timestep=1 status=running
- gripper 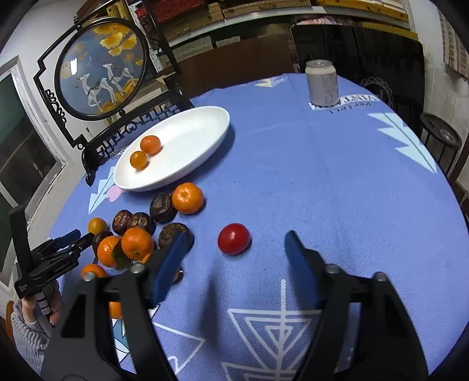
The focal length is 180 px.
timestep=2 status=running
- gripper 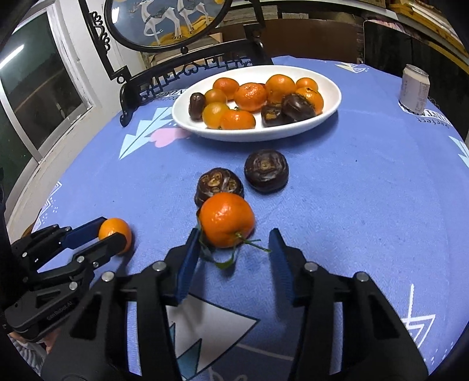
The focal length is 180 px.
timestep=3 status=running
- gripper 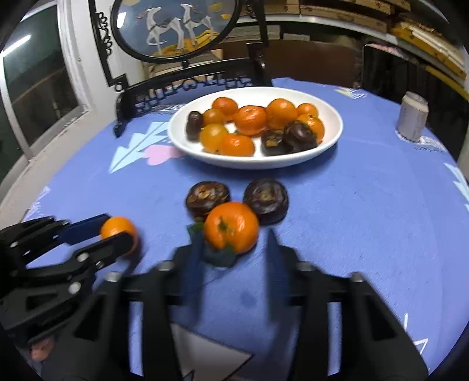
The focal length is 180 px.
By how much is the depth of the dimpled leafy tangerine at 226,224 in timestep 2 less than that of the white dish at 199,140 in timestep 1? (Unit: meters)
0.219
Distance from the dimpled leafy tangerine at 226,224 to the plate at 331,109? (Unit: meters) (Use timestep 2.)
0.166
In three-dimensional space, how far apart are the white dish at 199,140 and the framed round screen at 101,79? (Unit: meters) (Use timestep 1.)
0.358
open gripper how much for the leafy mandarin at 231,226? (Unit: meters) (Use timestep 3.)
0.039
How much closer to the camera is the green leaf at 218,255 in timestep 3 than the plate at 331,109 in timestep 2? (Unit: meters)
0.050
